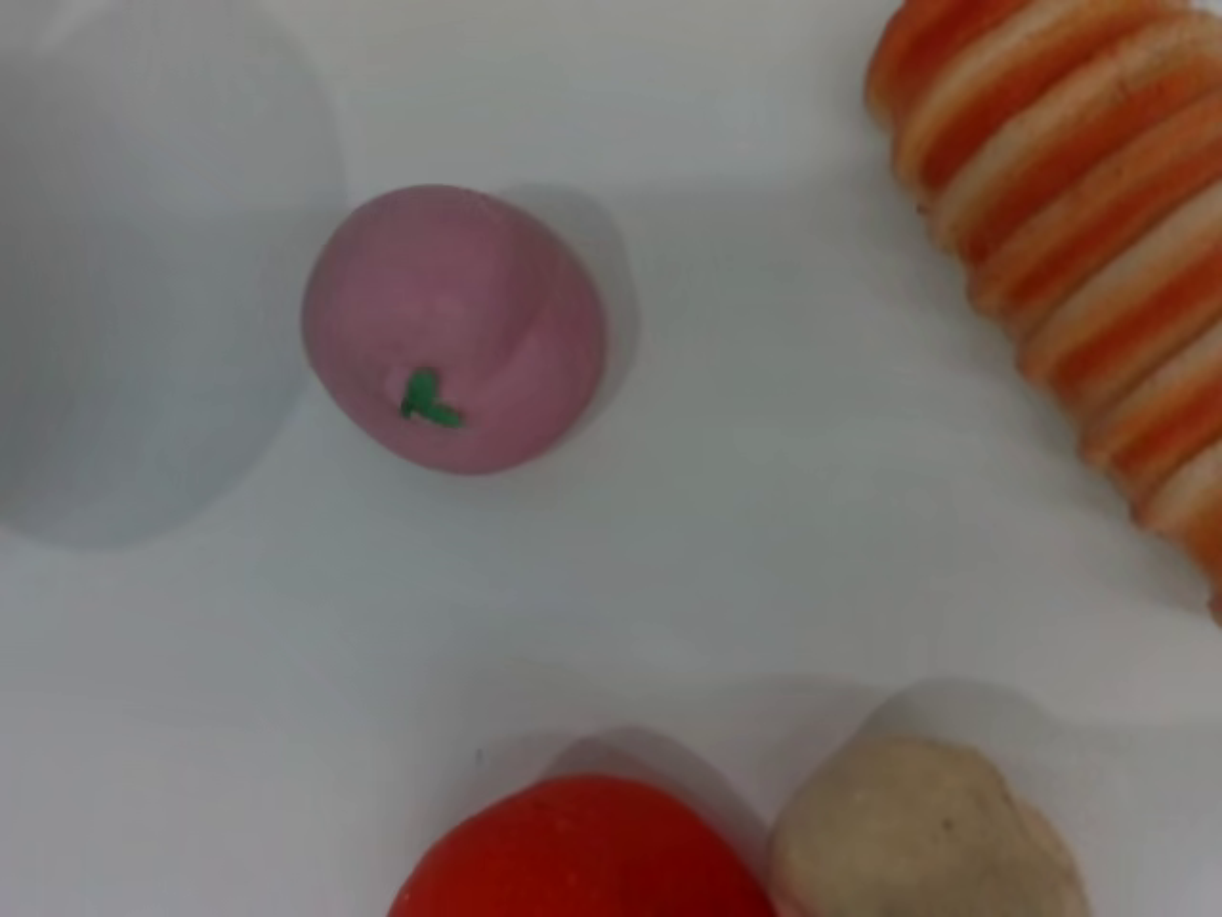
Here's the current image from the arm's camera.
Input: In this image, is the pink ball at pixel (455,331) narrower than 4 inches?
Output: Yes.
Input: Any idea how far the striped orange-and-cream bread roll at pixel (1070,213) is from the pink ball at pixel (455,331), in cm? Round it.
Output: Somewhere around 12 centimetres.
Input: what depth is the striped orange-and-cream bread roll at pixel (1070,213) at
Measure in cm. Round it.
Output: Depth: 20 centimetres.
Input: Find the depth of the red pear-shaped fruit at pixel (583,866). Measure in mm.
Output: Approximately 213 millimetres.
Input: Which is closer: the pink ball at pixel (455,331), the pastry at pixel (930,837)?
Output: The pastry is closer to the camera.
